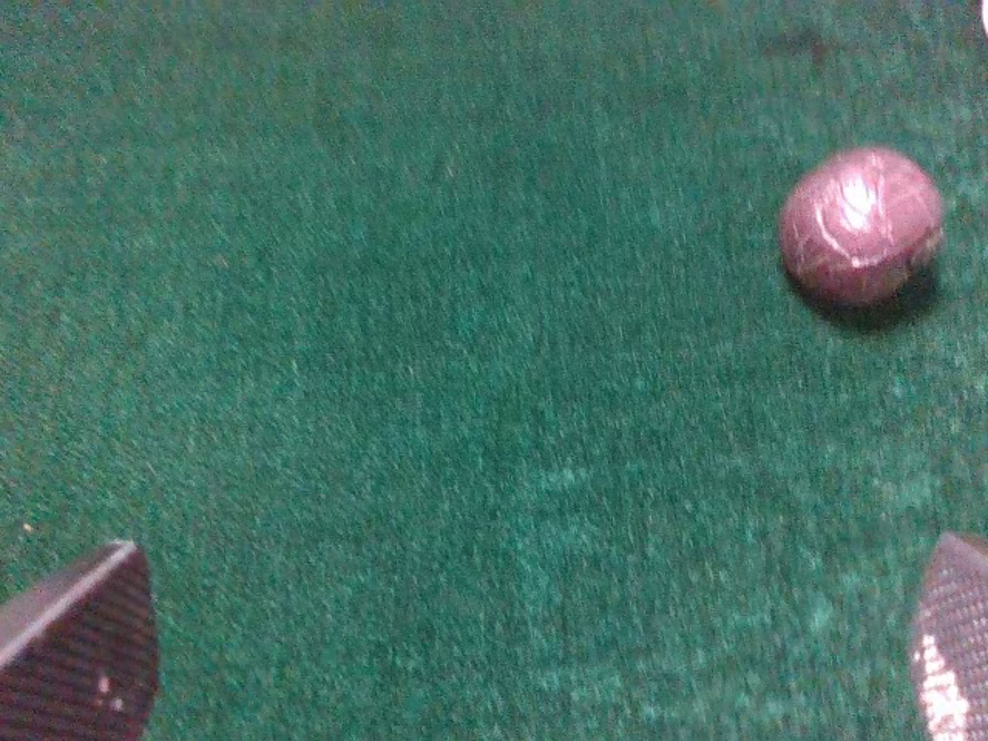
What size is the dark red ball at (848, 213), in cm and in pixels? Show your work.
True size ≈ 5.6 cm
Endpoints: (812, 171), (907, 280)
Size in the image = sqrt((907 - 812)^2 + (280 - 171)^2) = 145 px
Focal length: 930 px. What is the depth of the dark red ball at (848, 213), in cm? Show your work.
Depth = focal length * true size / size in the image = 930 * 5.6 / 145 = 35.9 cm
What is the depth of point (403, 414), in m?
0.367
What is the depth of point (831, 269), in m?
0.363
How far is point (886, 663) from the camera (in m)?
0.117
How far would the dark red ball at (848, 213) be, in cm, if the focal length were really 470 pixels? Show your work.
Depth = focal length * true size / size in the image = 470 * 5.6 / 145 = 18.2 cm
